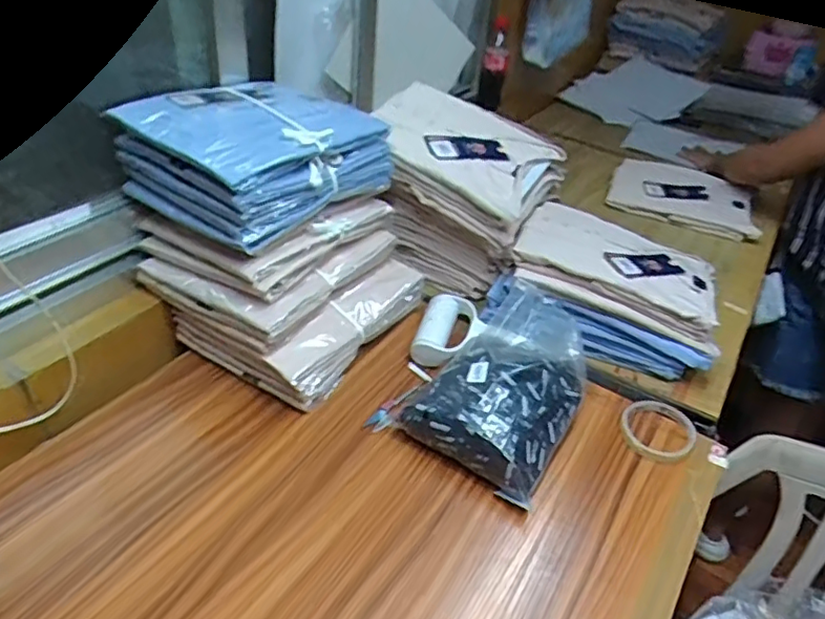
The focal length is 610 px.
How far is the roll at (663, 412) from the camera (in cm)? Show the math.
Edges: (621, 430), (696, 430)
Actual size ≈ 9.0 cm
Apparent size = 696 - 621 = 75 px
Depth = focal length * actual size / apparent size = 610 * 9.0 / 75 = 73.2 cm
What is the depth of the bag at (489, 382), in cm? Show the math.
Edges: (539, 291), (450, 458)
Actual size ≈ 22.6 cm
Apparent size = sqrt((539 - 450)^2 + (458 - 291)^2) = 189 px
Depth = focal length * actual size / apparent size = 610 * 22.6 / 189 = 72.9 cm
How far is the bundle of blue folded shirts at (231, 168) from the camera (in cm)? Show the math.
Edges: (122, 186), (391, 153)
Actual size ≈ 33.0 cm
Apparent size = sqrt((391 - 122)^2 + (186 - 153)^2) = 271 px
Depth = focal length * actual size / apparent size = 610 * 33.0 / 271 = 74.3 cm
